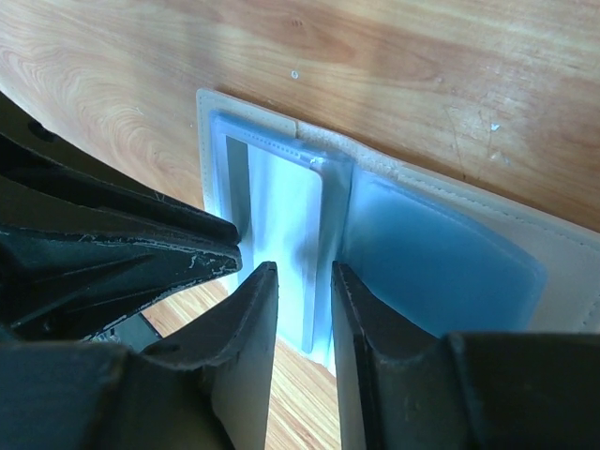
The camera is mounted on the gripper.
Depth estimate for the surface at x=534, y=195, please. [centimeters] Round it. 10 cm
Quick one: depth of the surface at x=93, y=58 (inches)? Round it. 10 in
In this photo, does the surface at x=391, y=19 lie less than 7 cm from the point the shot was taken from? No
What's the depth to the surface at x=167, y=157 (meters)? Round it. 0.22 m
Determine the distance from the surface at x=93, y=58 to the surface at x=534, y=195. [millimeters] 255 mm
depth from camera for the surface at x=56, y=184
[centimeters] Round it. 13 cm
